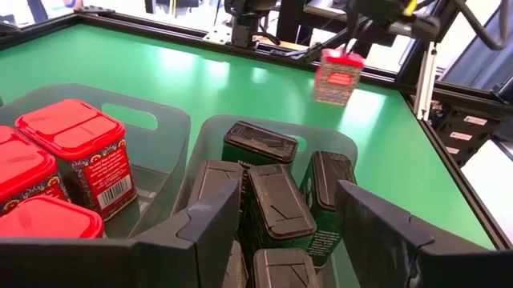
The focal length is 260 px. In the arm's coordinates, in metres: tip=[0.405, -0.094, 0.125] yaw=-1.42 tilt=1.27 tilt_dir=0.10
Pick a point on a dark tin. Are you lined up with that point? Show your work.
Dark tin: pixel (284, 269)
Spot straight below the gripper: (264, 245)
Error right in the image ≈ 0.009 m
Error up in the image ≈ -0.012 m
Image right, in the arm's axes = (cos(yaw), sin(yaw)) = (cos(-1.42), sin(-1.42)) = (0.150, -0.989)
Image up, in the arm's axes = (-sin(yaw), cos(yaw)) = (0.989, 0.150)
Move = error right * image right + error up * image up = 0.009 * (0.150, -0.989) + (-0.012) * (0.989, 0.150) = (-0.011, -0.011) m
Target = tip + move = (0.405, -0.094) + (-0.011, -0.011) = (0.394, -0.105) m
Length of the move = sqrt((-0.011)^2 + (-0.011)^2) = 0.016 m
Lined up (within 0.02 m)? 0.016 < 0.02, so yes
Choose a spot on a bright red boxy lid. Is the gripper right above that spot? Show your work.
Bright red boxy lid: pixel (68, 126)
Spot straight below the gripper: (264, 245)
Error right in the image ≈ -0.143 m
Error up in the image ≈ 0.080 m
Image right, in the arm's axes = (cos(yaw), sin(yaw)) = (cos(-1.42), sin(-1.42)) = (0.150, -0.989)
Image up, in the arm's axes = (-sin(yaw), cos(yaw)) = (0.989, 0.150)
Move = error right * image right + error up * image up = -0.143 * (0.150, -0.989) + 0.080 * (0.989, 0.150) = (0.058, 0.153) m
Target = tip + move = (0.405, -0.094) + (0.058, 0.153) = (0.463, 0.059) m
Length of the move = sqrt(0.058^2 + 0.153^2) = 0.164 m
Lined up (within 0.02 m)? 0.164 >= 0.02, so no
